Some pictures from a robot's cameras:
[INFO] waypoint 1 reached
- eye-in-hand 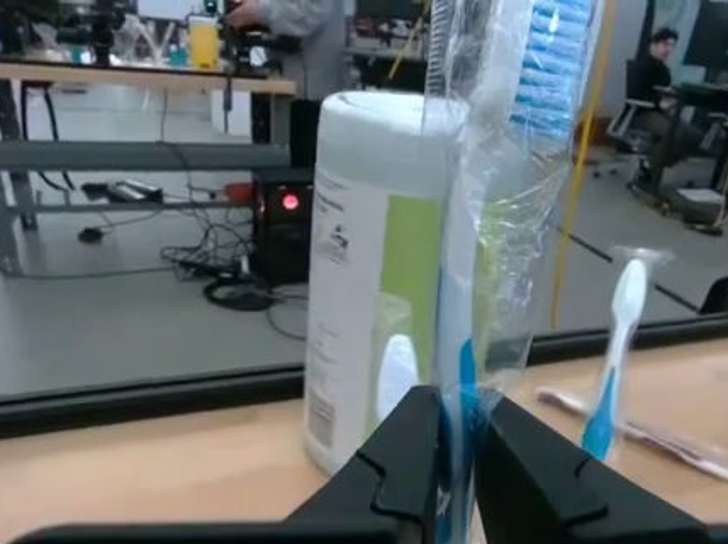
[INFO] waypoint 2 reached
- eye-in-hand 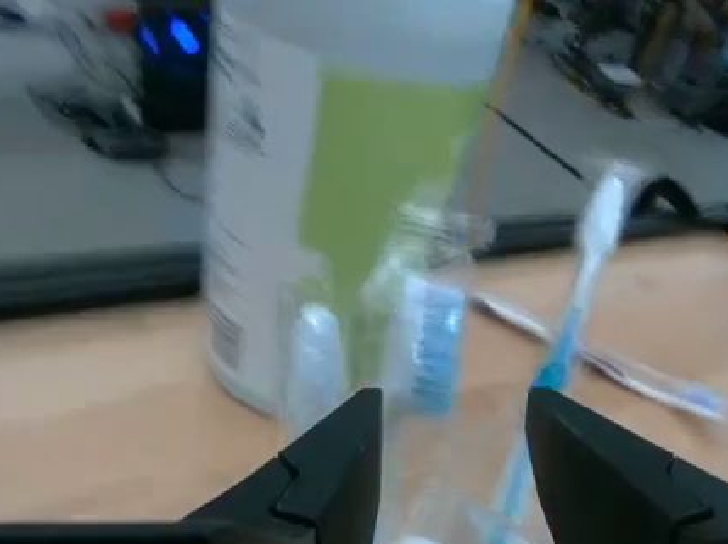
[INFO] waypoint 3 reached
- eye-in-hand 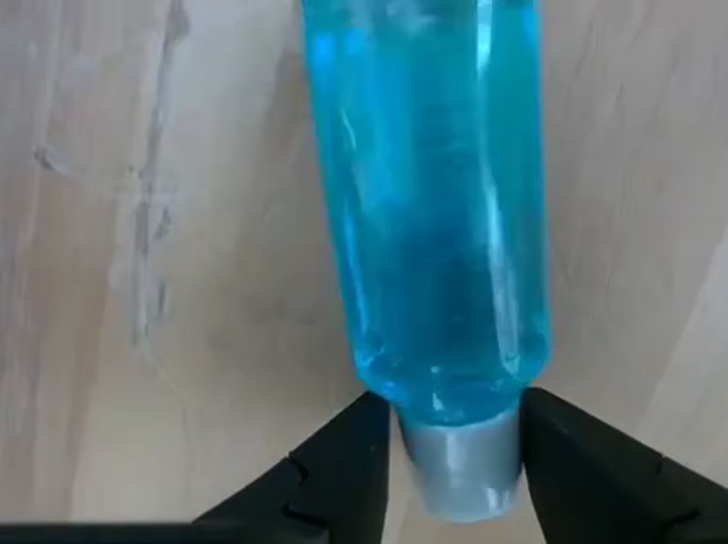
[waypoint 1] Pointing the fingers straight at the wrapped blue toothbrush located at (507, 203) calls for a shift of 1 cm right and 4 cm up.
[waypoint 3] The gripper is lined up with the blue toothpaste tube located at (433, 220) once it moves 1 cm left and 4 cm up.
